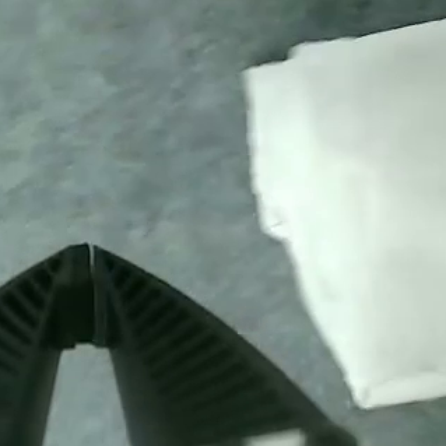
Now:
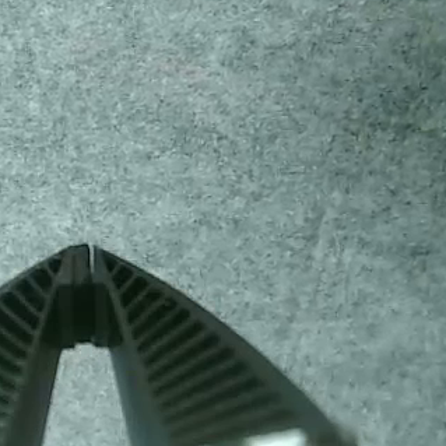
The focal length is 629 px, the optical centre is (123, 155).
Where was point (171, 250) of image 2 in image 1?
hidden
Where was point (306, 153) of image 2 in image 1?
hidden
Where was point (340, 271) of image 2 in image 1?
hidden
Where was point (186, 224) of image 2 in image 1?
hidden
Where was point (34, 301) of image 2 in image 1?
on the gripper
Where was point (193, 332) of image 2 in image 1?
on the gripper
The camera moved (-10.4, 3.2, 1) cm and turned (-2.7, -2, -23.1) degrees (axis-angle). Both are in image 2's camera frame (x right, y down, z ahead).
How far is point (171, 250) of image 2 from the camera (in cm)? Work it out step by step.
Match in image 1: hidden, so can't triangulate
Depth by eye ≈ 28.5 cm
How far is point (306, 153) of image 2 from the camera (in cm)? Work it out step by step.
Match in image 1: hidden, so can't triangulate
Depth by eye ≈ 27.3 cm
